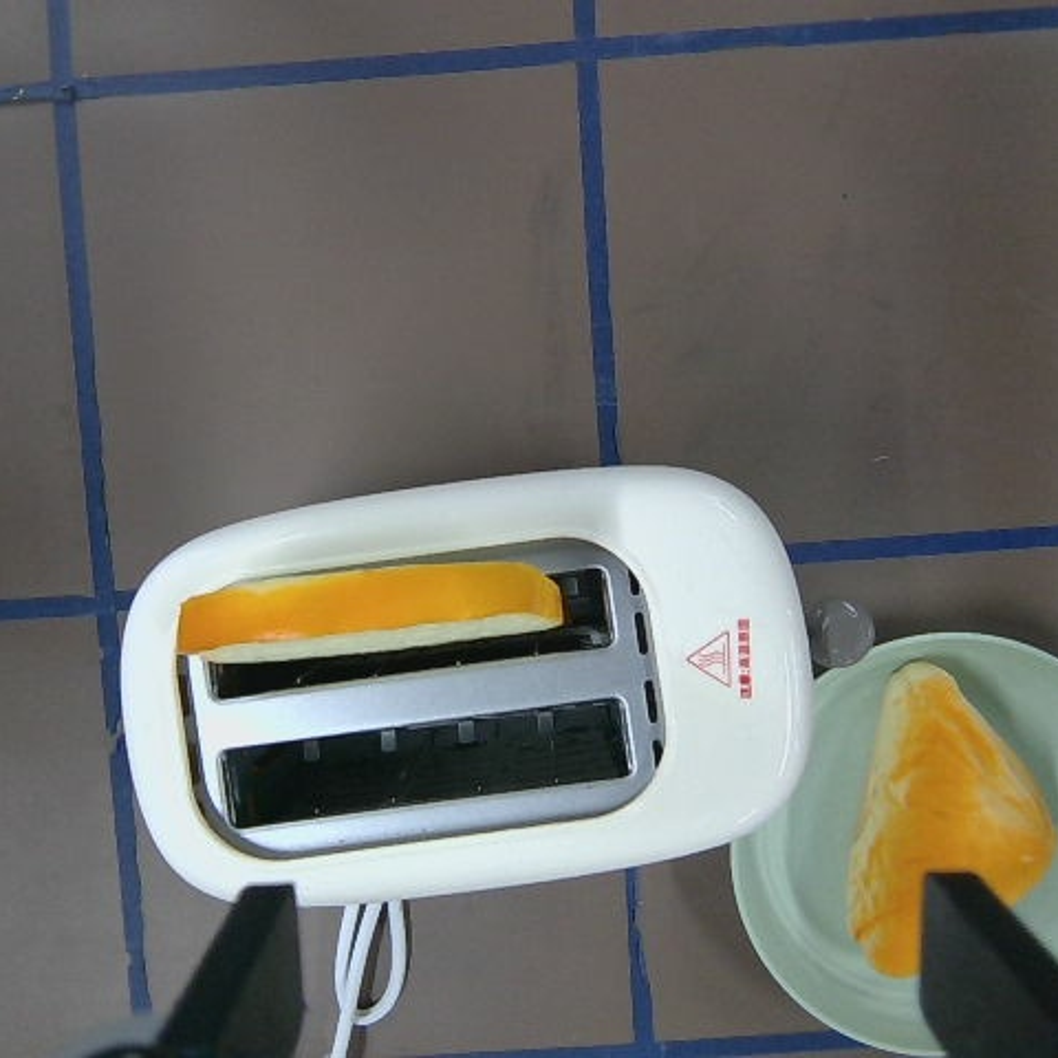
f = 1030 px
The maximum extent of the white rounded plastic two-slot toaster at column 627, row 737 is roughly 0.22 metres.
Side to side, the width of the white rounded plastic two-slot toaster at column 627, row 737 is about 0.13 metres.
